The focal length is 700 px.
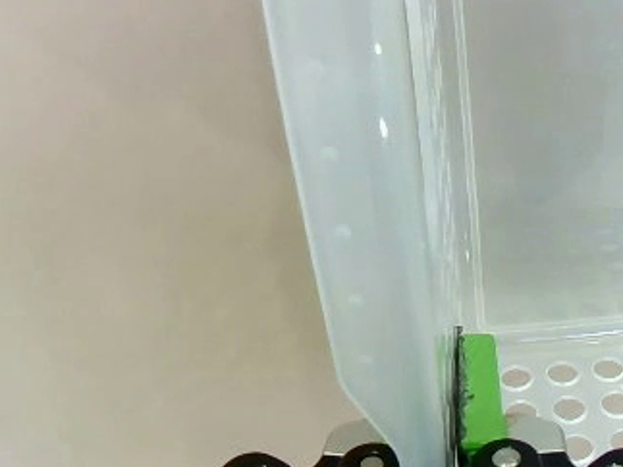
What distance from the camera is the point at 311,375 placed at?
21.3cm

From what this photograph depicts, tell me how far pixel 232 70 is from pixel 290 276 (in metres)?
0.061

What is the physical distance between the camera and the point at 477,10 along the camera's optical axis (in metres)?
0.160

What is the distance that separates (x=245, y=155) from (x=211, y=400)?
0.300 feet

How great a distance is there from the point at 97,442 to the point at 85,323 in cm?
6.1

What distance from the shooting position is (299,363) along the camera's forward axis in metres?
0.212

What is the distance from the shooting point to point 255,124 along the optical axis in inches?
6.82

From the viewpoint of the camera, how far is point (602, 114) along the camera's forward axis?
0.168 metres

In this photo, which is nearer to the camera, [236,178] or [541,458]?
[541,458]

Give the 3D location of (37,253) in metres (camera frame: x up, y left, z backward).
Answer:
(-0.008, 0.087, -0.211)

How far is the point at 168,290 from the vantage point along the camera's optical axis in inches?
8.14

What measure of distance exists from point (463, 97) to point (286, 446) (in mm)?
132

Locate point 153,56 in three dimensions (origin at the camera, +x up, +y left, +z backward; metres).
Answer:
(0.043, 0.040, -0.169)

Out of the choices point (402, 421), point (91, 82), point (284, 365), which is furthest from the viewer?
point (284, 365)

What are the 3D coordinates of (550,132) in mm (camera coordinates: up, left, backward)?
(26, -62, -173)

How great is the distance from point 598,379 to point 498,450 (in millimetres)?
91

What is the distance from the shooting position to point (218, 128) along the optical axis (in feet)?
0.574

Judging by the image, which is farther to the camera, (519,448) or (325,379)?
(325,379)

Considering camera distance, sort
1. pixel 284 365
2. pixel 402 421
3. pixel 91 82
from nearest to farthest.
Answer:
pixel 402 421
pixel 91 82
pixel 284 365

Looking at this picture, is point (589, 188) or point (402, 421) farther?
point (589, 188)

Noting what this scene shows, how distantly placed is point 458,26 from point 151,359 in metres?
0.141

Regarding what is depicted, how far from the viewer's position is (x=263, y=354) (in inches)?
8.33

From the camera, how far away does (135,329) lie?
0.218 meters
